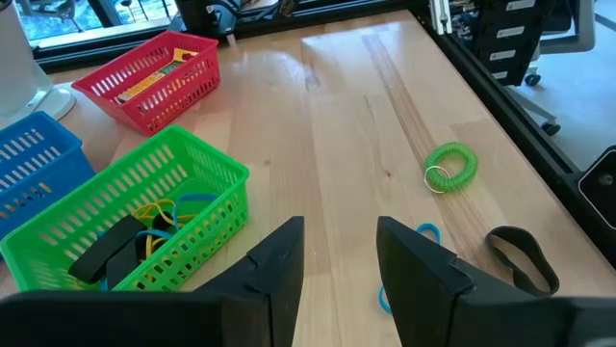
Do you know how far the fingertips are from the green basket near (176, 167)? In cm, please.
Approximately 23.9 cm.

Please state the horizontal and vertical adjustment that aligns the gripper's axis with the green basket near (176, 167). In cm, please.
The gripper should go 14.1 cm left and 3.9 cm down.

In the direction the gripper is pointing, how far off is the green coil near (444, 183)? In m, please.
I'd say 0.151 m.

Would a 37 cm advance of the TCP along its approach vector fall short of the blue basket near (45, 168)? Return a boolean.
false

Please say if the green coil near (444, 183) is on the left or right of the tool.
Right!

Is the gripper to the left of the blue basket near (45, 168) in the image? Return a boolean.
false

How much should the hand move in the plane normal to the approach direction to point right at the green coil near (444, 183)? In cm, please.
To line the gripper up with the green coil near (444, 183) in its own frame, it should move 10.3 cm right and 4.1 cm down.

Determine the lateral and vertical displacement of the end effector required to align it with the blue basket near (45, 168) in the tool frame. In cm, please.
To line the gripper up with the blue basket near (45, 168) in its own frame, it should move 24.9 cm left and 3.2 cm down.

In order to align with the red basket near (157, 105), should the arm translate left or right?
The answer is left.

